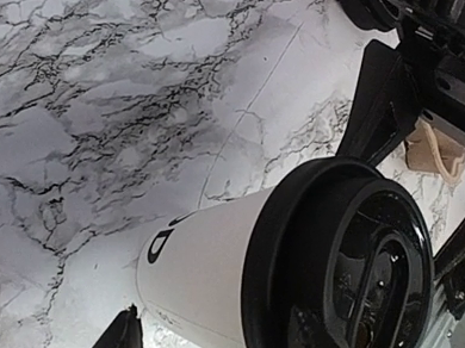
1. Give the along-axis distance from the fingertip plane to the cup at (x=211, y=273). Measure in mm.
The cup at (x=211, y=273) is 28 millimeters ahead.
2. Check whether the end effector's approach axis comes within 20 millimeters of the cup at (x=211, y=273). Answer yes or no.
Yes.
